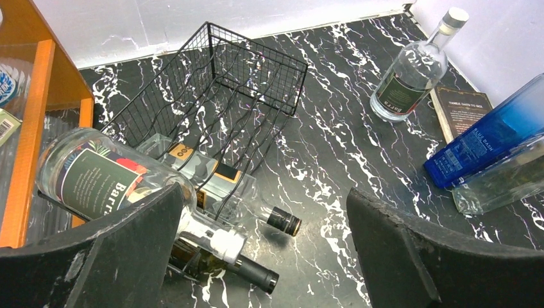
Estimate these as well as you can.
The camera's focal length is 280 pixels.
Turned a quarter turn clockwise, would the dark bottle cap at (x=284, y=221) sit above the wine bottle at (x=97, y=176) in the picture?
no

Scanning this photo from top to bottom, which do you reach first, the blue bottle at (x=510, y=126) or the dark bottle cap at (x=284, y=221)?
the blue bottle

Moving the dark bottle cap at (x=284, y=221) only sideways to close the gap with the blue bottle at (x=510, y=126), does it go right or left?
right

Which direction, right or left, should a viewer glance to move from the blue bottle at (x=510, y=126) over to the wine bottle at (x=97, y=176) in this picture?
left

